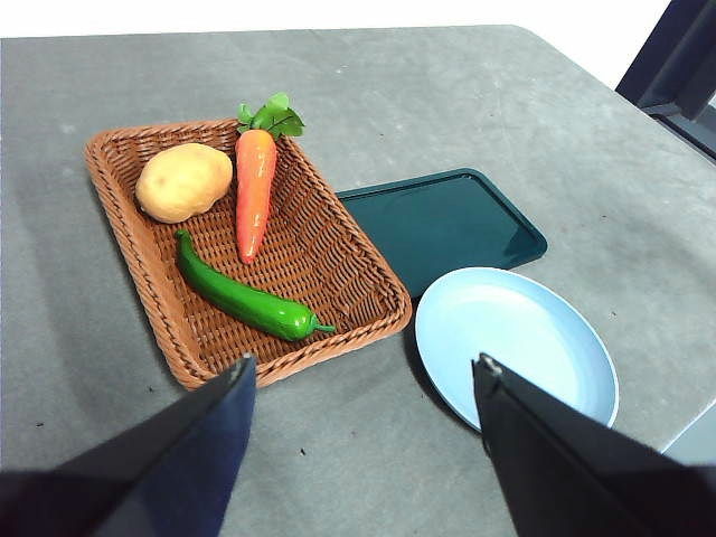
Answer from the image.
Prompt: Could you estimate how far the dark green tray at (x=441, y=224) is from the camera (inches)? Return JSON.
Response: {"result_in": 23.3}

Prompt: Depth reading at the orange carrot at (x=252, y=191) (inches)? Return JSON.
Response: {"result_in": 18.7}

Prompt: Is the distance from the camera to the brown wicker basket at (x=348, y=239) smaller than the distance from the camera to the spot at (x=59, y=382)? Return JSON.
Response: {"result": false}

Prompt: How distant is the brown wicker basket at (x=348, y=239) from the orange carrot at (x=252, y=191) (inches)? Return JSON.
Response: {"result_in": 4.1}

Prompt: How far into the scene is the tan potato at (x=182, y=180), counting from the camera (inches)? Return JSON.
Response: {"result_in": 17.6}

Prompt: What is the direct line distance between the green pepper at (x=238, y=298) and the tan potato at (x=182, y=180) (inches)? Return JSON.
Response: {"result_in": 4.8}

